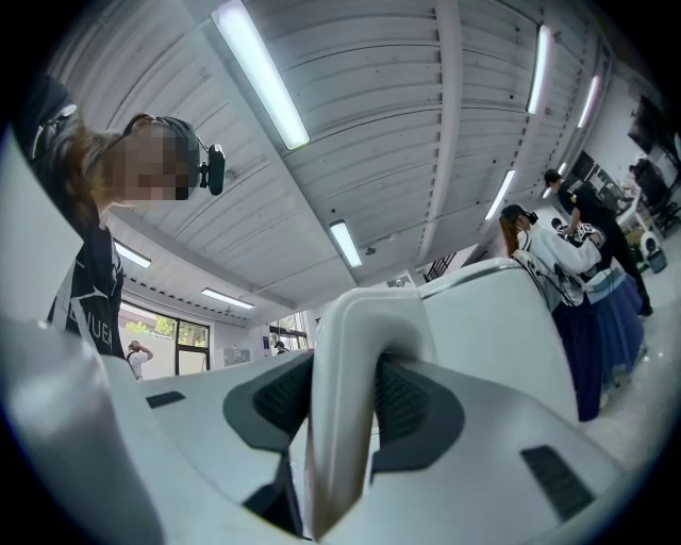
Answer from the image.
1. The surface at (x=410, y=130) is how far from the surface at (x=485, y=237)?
3.72 m.
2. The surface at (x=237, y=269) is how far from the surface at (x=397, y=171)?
3.05 m.
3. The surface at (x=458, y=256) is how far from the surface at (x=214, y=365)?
8.11 m.
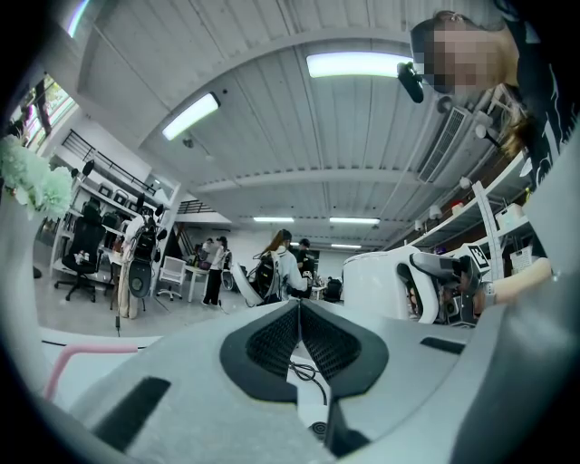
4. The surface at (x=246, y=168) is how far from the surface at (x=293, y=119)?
1.42 m.
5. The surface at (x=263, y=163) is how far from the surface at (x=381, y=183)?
2.31 m.
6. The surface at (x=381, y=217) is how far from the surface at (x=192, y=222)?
7.15 m.
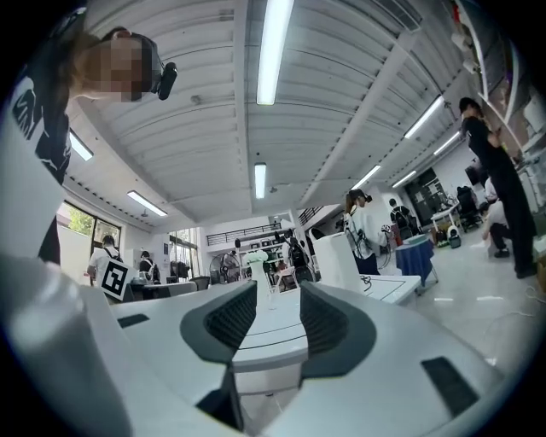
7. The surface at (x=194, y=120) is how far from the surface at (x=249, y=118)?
0.78 m.
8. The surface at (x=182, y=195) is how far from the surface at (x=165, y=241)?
3.23 m.
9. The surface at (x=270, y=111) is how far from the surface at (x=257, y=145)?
0.65 m.
